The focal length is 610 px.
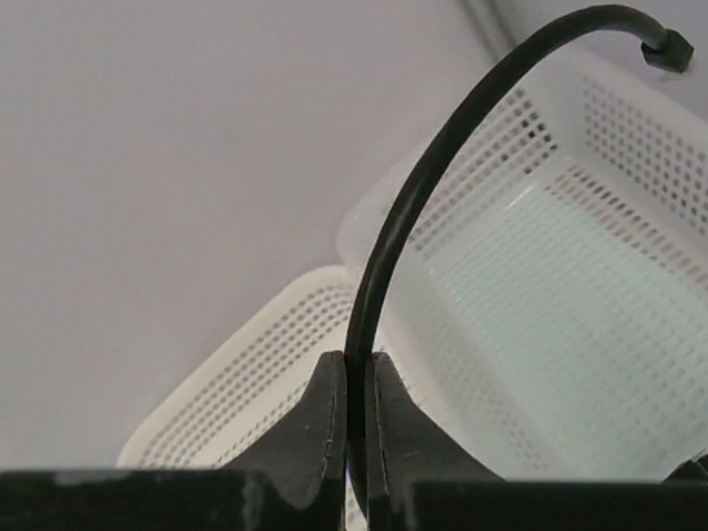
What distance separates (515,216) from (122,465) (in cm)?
47.0

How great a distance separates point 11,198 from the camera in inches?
17.28

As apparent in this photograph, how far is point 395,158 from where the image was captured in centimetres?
59.6

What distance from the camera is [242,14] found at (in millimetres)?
455

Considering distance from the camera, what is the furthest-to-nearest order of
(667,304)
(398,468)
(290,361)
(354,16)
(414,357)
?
1. (290,361)
2. (414,357)
3. (354,16)
4. (667,304)
5. (398,468)

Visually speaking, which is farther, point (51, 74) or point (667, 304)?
point (667, 304)

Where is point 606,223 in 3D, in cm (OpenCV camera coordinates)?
(21.8, -3.6, 51.7)

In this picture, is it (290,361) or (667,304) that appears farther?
(290,361)

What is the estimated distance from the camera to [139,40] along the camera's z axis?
42.8 cm

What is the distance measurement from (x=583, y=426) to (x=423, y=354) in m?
0.148

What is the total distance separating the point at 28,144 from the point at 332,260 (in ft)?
0.978

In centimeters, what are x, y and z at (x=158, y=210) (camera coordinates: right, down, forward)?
(-16.1, -4.5, 50.1)

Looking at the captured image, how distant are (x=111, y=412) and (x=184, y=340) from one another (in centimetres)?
10.3

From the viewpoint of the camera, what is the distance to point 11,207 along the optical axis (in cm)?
44.2

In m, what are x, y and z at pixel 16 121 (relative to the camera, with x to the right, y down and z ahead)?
(-0.229, -0.097, 0.415)

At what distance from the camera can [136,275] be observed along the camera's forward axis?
0.522 m

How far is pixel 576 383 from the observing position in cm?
46.9

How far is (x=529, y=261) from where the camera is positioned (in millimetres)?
541

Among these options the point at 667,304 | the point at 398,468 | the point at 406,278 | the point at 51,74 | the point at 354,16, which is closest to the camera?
the point at 398,468

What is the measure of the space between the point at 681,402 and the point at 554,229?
18.6 cm

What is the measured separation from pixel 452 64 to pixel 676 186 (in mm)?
231

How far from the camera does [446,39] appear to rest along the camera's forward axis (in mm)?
553
